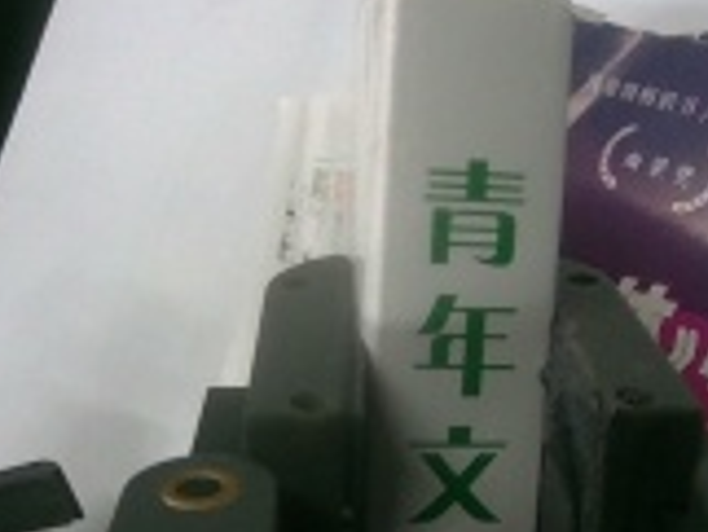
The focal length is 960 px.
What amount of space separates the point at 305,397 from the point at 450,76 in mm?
35

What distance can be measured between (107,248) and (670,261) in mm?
293

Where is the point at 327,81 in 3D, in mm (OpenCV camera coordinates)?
(-9, -64, 331)

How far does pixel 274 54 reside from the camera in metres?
0.36

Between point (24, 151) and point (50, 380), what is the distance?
0.585 feet

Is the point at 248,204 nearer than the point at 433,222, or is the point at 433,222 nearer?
the point at 433,222

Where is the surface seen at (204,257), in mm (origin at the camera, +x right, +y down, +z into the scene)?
(-56, -3, 357)

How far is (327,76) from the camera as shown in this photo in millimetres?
331

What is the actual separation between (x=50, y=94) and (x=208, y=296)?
0.850 ft

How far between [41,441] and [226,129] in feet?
0.53

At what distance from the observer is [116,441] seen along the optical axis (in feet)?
1.20

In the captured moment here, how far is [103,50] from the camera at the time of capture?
0.51 m

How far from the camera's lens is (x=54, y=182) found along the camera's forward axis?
1.643 feet

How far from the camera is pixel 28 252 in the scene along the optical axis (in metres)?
0.50

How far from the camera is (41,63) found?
577 mm

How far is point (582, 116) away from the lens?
0.703 feet

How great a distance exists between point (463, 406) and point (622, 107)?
134mm

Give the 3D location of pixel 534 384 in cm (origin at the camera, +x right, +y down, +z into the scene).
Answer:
(1.7, 1.1, 9.2)

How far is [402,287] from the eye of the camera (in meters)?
0.09
